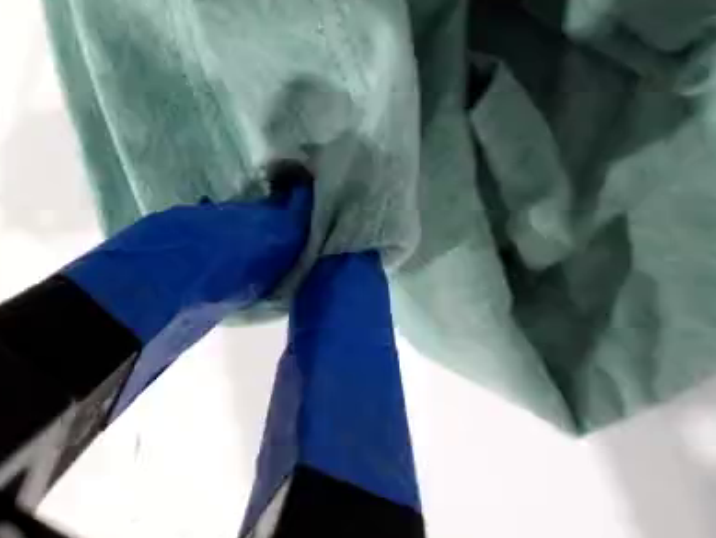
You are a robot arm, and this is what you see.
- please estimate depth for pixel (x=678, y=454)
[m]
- The camera is 0.210 metres from pixel (x=678, y=454).
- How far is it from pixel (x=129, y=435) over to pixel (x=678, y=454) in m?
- Straight line: 0.202 metres.
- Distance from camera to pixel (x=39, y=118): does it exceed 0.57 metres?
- No
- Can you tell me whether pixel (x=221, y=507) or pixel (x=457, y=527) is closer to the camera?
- Pixel (x=457, y=527) is in front.
